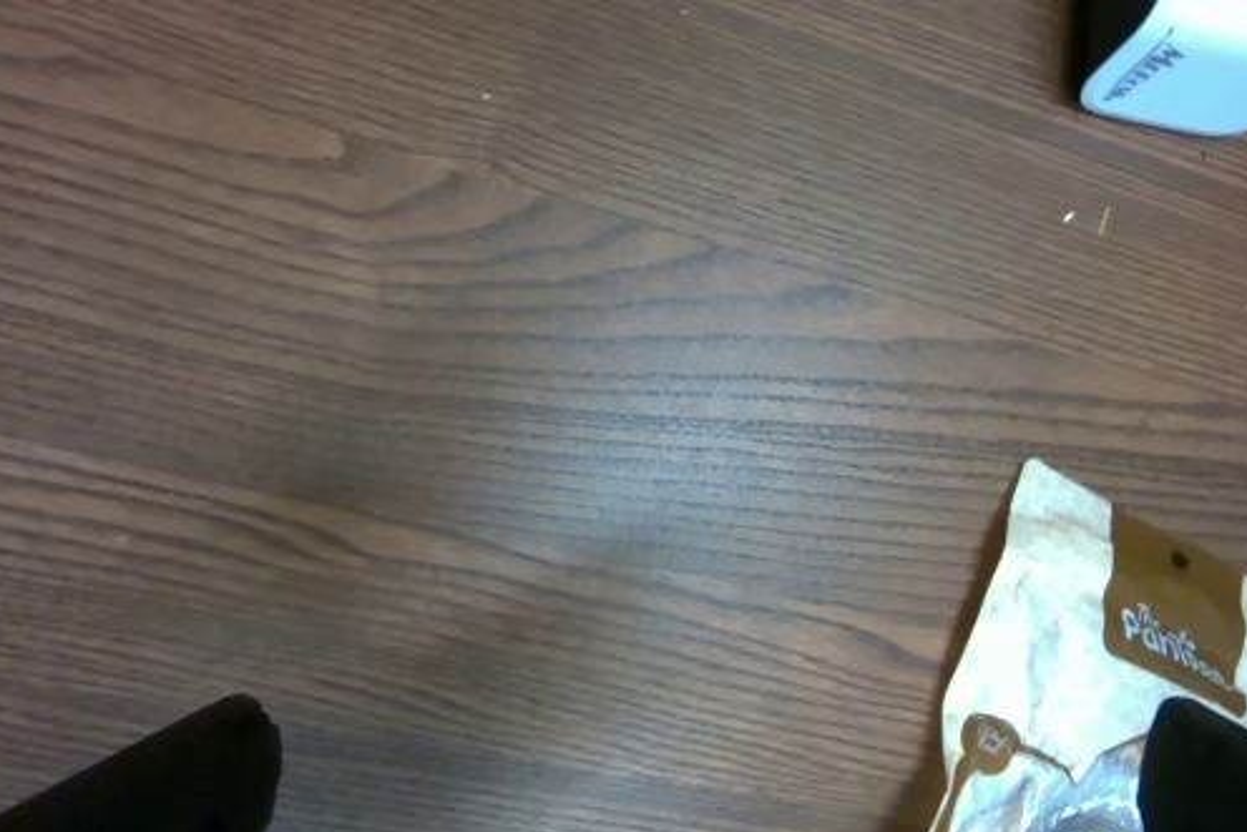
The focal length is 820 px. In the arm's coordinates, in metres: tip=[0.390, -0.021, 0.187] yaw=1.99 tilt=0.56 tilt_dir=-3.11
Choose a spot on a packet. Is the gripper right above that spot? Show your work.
Packet: at (1125, 624)
Spot straight below the gripper: (568, 585)
Offset right in the image ≈ 0.227 m
Offset up in the image ≈ -0.020 m
Image right, in the arm's axes = (cos(yaw), sin(yaw)) = (cos(1.99), sin(1.99)) = (-0.407, 0.913)
Image up, in the arm's axes = (-sin(yaw), cos(yaw)) = (-0.913, -0.407)
Move = offset right × image right + offset up × image up = 0.227 × (-0.407, 0.913) + (-0.020) × (-0.913, -0.407) = (-0.074, 0.215) m
Target = tip + move = (0.390, -0.021) + (-0.074, 0.215) = (0.316, 0.194) m
Length of the move = √((-0.074)² + 0.215²) = 0.227 m
Lined up (within 0.02 m)? 0.227 ≥ 0.02, so no
